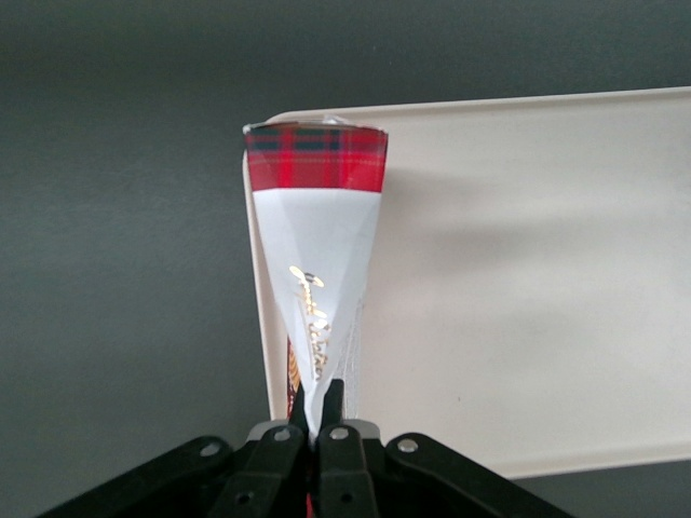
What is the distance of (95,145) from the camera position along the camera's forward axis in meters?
0.27

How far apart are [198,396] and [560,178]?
0.956 ft

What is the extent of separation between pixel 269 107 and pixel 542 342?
247mm

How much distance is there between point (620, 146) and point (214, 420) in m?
0.34

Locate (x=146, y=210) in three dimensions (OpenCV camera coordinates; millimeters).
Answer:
(-132, -35, 272)

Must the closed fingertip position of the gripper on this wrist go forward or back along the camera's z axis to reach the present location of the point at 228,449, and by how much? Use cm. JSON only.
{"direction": "back", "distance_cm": 5.3}

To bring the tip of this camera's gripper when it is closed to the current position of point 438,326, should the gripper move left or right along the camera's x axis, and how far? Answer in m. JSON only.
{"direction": "right", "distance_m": 0.075}

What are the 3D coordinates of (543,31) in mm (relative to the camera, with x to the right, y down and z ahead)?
(125, -150, 268)

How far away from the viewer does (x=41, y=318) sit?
28.0 centimetres

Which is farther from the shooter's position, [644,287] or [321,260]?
[644,287]

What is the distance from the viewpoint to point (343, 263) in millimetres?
133

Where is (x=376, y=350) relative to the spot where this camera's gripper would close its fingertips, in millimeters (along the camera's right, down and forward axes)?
(31, 7, 128)

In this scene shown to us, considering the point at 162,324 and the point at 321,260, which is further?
the point at 162,324

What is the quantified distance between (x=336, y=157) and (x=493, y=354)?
21.7 centimetres

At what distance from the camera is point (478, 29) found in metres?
0.27

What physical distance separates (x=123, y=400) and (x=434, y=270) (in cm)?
23.4

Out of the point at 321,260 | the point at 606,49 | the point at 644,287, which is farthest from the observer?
the point at 644,287

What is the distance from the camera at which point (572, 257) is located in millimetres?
290

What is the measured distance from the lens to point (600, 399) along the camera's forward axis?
0.31 meters

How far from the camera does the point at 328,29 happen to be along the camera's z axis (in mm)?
261

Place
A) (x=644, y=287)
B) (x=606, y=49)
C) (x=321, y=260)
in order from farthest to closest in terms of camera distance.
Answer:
(x=644, y=287)
(x=606, y=49)
(x=321, y=260)

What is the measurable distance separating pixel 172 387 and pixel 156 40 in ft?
0.75

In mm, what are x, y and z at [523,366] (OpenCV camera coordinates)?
(125, 73, 299)

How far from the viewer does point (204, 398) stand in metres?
0.29

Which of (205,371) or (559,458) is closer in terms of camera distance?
(205,371)

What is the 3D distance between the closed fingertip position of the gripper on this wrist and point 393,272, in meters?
0.14

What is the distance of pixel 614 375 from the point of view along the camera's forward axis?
30.4 cm
